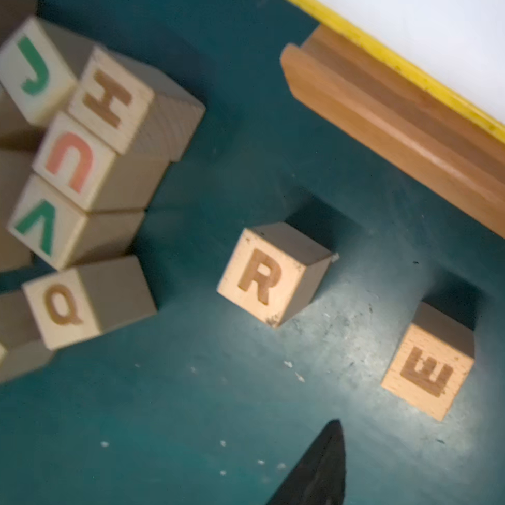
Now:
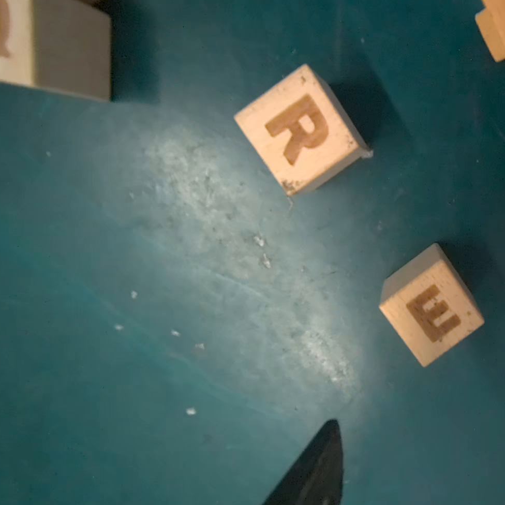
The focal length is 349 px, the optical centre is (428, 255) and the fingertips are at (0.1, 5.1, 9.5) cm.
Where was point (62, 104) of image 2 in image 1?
[133, 327]
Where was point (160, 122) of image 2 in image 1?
[193, 308]
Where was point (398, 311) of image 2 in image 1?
[396, 382]
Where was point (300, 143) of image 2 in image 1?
[266, 286]
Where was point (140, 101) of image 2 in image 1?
[174, 301]
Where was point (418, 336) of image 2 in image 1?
[423, 397]
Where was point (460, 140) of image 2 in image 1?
[400, 207]
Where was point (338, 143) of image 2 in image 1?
[290, 271]
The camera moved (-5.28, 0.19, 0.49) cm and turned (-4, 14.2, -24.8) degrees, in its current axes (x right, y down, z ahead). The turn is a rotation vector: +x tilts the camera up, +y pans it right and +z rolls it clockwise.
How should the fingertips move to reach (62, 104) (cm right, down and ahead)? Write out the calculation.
Same point in image 1: (133, 327)
Lens distortion: small
With the camera's turn undone = (133, 327) rotated by (4, -14.2, 24.8) degrees = (-57, 128)
Parallax in x = -57 - 62 = -119 px
Pixels from centre = -57 - 428 = -485 px
Depth = (focal length * move right - pixels from centre * move ahead) / parallax = (349 * (-5.28) - (-485) * 0.49) / (-119) = (-1842.72 - (-237.65)) / (-119) = -1605.07 / (-119) = 13.5 cm
Right of the camera: about -14.2 cm
Down from the camera: about -5.4 cm
From the fingertips = (right, down, depth) - fingertips = (-14.2, -5.4, 13.5) - (0.1, 5.1, 9.5) = (-14.3, -10.5, 4.0) cm
Would closing now pinch that exact spot? no
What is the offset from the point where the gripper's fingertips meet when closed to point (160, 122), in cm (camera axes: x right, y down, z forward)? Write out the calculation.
Same point in image 1: (193, 308)
Lens distortion: small
With the camera's turn undone = (193, 308) rotated by (4, -14.2, 24.8) degrees = (45, 144)
Parallax in x = 45 - 160 = -115 px
Pixels from centre = 45 - 428 = -383 px
Depth = (focal length * move right - pixels from centre * move ahead) / parallax = (349 * (-5.28) - (-383) * 0.49) / (-115) = (-1842.72 - (-187.67)) / (-115) = -1655.05 / (-115) = 14.4 cm
Right of the camera: about -11.1 cm
Down from the camera: about -5.1 cm
From the fingertips = (right, down, depth) - fingertips = (-11.1, -5.1, 14.4) - (0.1, 5.1, 9.5) = (-11.2, -10.2, 4.9) cm
Would closing now pinch that exact spot? no
